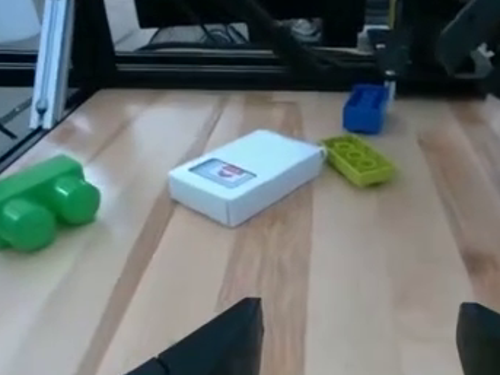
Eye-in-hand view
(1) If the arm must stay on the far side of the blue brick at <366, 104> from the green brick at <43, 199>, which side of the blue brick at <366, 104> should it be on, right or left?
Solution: right
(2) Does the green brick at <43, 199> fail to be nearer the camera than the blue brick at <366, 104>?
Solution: no
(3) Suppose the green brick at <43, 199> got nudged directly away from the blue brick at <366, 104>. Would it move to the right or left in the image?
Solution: left
